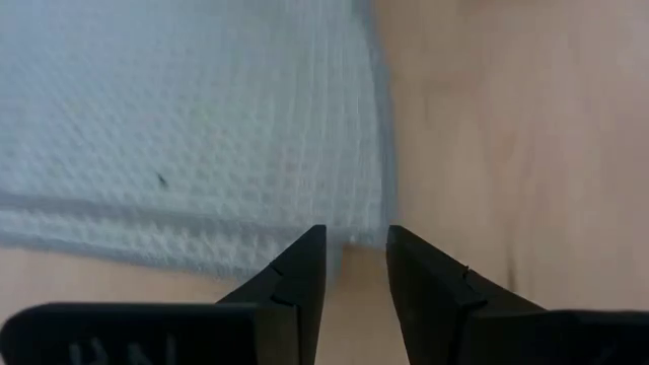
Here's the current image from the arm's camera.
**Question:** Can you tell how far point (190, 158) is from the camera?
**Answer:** 144mm

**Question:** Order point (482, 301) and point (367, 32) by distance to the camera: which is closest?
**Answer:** point (482, 301)

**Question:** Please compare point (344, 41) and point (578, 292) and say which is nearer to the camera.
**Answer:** point (578, 292)

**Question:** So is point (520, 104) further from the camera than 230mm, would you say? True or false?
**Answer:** false

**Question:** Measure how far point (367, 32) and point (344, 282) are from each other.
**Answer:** 113mm

